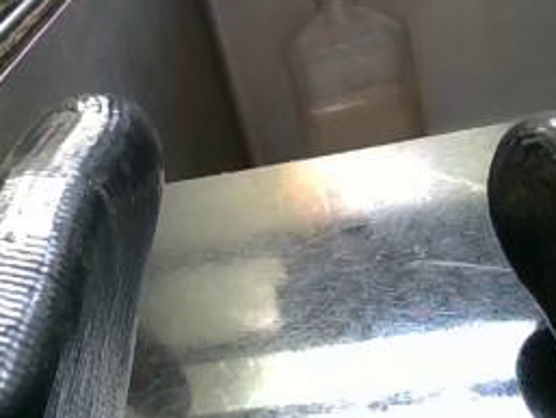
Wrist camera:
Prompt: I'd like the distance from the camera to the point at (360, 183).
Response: 5.8 in

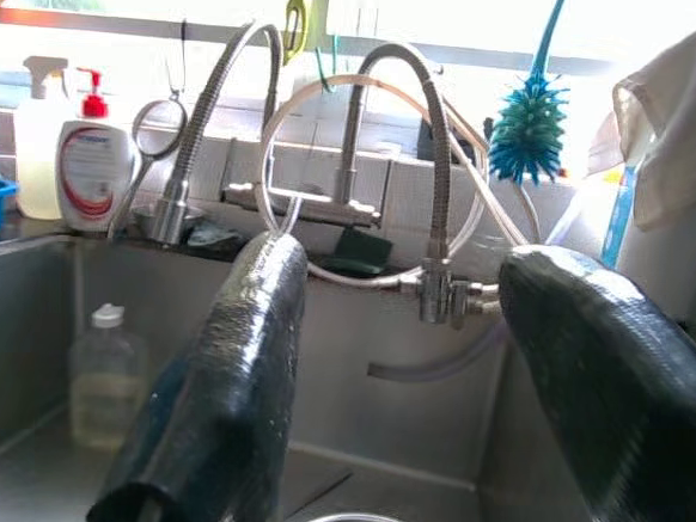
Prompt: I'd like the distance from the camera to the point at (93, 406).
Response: 21.0 in

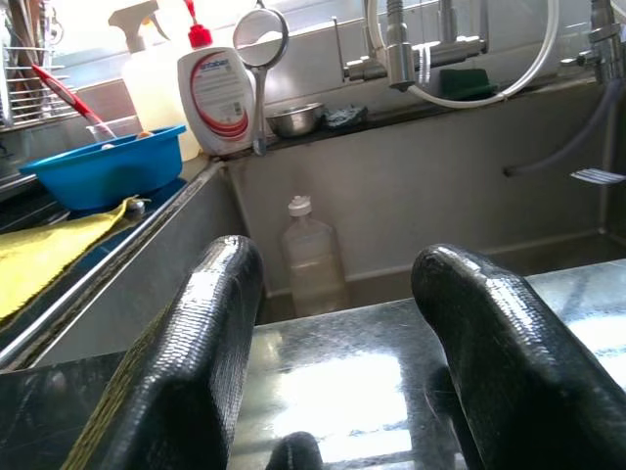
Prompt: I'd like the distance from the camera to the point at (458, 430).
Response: 3.4 in

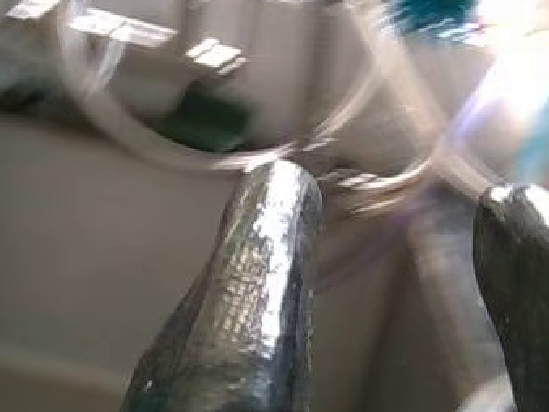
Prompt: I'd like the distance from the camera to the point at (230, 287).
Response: 2.6 in

